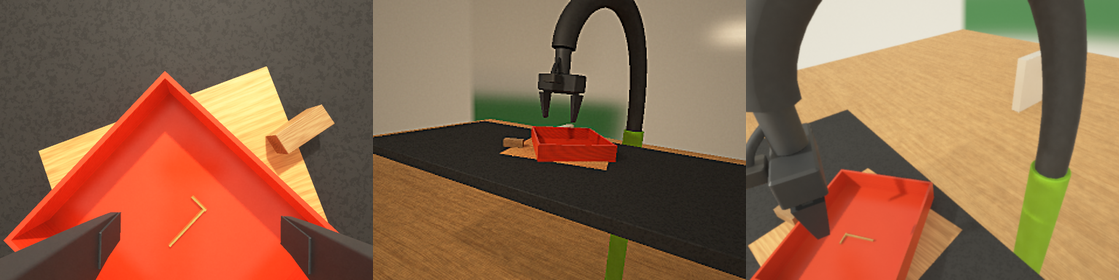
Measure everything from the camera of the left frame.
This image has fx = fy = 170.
The camera sees the spot at column 188, row 94 at a depth of 6 inches.
The camera sees the spot at column 76, row 105 at a depth of 8 inches.
The camera sees the spot at column 247, row 216 at a depth of 8 inches.
The camera sees the hex key at pixel column 191, row 221 at a depth of 8 inches.
The camera sees the spot at column 47, row 236 at a depth of 7 inches.
